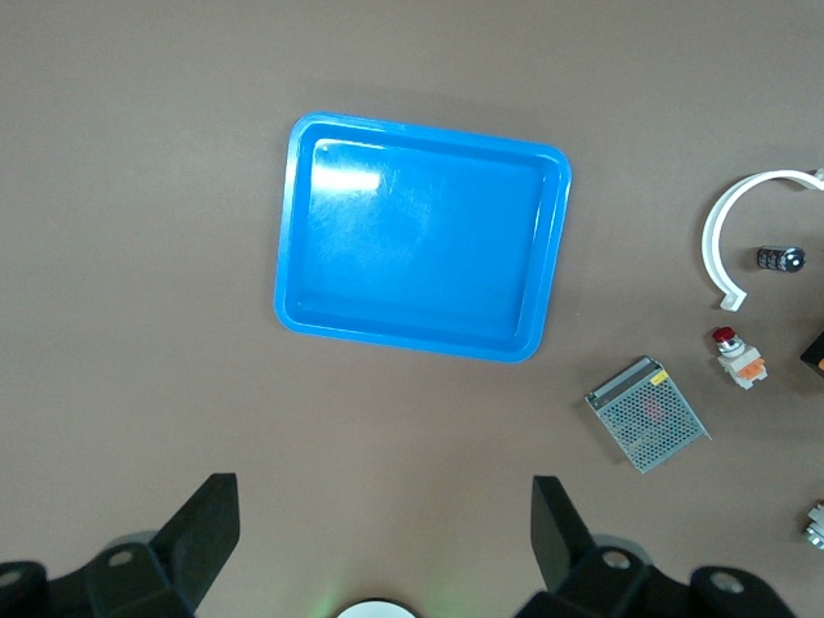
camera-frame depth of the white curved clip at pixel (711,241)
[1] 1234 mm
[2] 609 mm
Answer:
2
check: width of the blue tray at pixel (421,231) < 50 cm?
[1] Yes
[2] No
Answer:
1
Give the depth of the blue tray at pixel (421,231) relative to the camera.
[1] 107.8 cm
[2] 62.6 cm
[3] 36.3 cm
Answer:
2
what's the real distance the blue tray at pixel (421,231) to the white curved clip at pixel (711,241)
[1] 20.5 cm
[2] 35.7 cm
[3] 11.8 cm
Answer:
2
